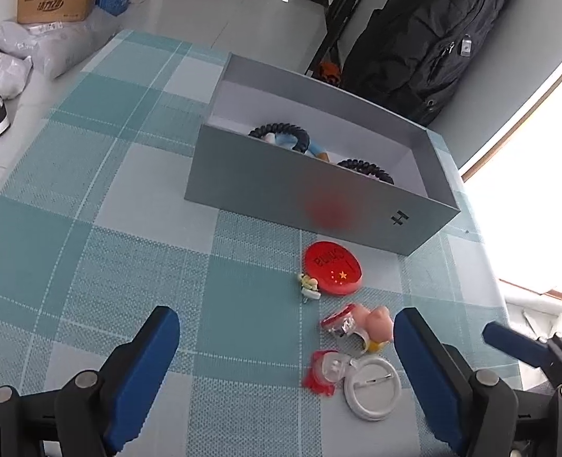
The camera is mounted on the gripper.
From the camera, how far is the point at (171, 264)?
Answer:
Roughly 175 millimeters.
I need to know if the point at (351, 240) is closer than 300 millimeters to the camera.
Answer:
yes
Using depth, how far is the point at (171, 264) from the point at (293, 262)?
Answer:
Best guess: 76 millimeters.
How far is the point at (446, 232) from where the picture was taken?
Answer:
Depth: 291 millimeters.
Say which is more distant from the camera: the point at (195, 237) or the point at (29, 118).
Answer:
The point at (29, 118) is further.
